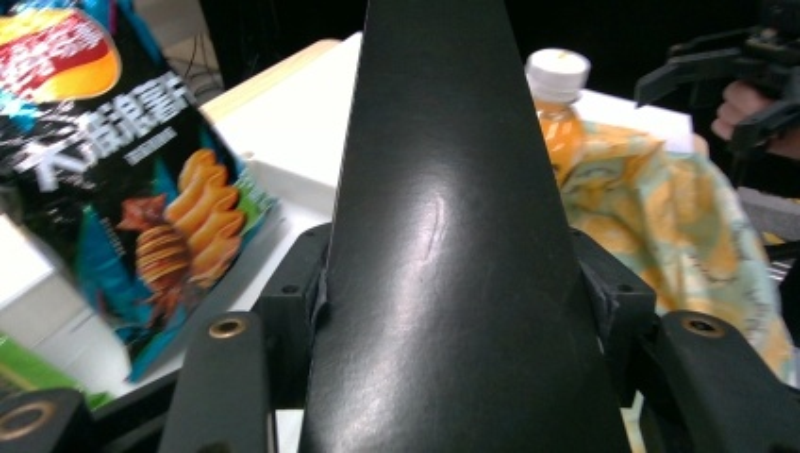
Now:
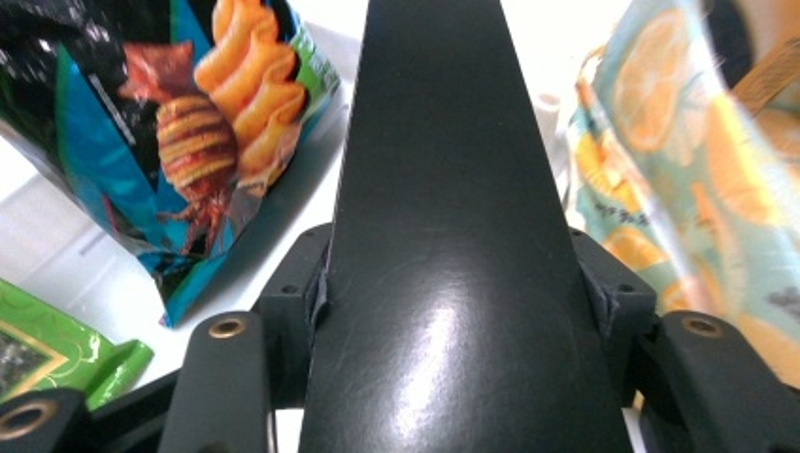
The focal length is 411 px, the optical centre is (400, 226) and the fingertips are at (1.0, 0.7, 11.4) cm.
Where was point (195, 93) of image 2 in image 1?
[165, 223]
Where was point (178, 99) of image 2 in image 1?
[153, 227]
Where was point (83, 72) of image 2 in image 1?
[99, 217]
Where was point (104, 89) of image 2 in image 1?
[111, 225]
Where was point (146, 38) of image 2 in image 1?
[137, 194]
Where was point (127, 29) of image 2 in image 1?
[127, 190]
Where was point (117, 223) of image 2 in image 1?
[105, 306]
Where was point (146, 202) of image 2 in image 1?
[125, 292]
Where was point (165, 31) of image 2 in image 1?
[149, 188]
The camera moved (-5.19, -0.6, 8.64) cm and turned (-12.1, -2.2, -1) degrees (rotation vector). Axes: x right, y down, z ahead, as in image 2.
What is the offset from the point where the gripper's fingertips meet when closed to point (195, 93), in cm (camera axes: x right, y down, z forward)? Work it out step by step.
In image 1: (165, 223)
Lens distortion: small
Corrected for the turn = (165, 223) rotated by (12.1, 2.2, 1) degrees = (181, 132)
Parallax in y = 132 − 93 = 39 px
Pixels from centre = 132 − 226 = -94 px
Depth = (focal length × move down − pixels from centre × move ahead) ÷ parallax = (411 × (-0.6) − (-94) × 8.64) ÷ 39 = (-246.6 − (-812.16)) ÷ 39 = 565.56 ÷ 39 = 14.5 cm
Right of the camera = (x − centre x) × depth ÷ focal length = (195 − 400) × 14.5 ÷ 411 = -7.2 cm
Down from the camera = (y − centre y) × depth ÷ focal length = (93 − 226) × 14.5 ÷ 411 = -4.7 cm
From the fingertips = (right, down, depth) − fingertips = (-7.2, -4.7, 14.5) − (1.0, 0.7, 11.4) = (-8.2, -5.4, 3.1) cm
Between the fingers? no
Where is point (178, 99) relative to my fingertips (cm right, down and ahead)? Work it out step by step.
In image 1: (153, 227)
Lens distortion: small
Corrected for the turn = (153, 227) rotated by (12.1, 2.2, 1) degrees = (169, 136)
Parallax in y = 136 − 99 = 37 px
Pixels from centre = 136 − 226 = -90 px
Depth = (focal length × move down − pixels from centre × move ahead) ÷ parallax = (411 × (-0.6) − (-90) × 8.64) ÷ 37 = (-246.6 − (-777.6)) ÷ 37 = 531 ÷ 37 = 14.4 cm
Right of the camera = (x − centre x) × depth ÷ focal length = (178 − 400) × 14.4 ÷ 411 = -7.8 cm
Down from the camera = (y − centre y) × depth ÷ focal length = (99 − 226) × 14.4 ÷ 411 = -4.4 cm
From the fingertips = (right, down, depth) − fingertips = (-7.8, -4.4, 14.4) − (1.0, 0.7, 11.4) = (-8.8, -5.1, 3.0) cm
Between the fingers? no
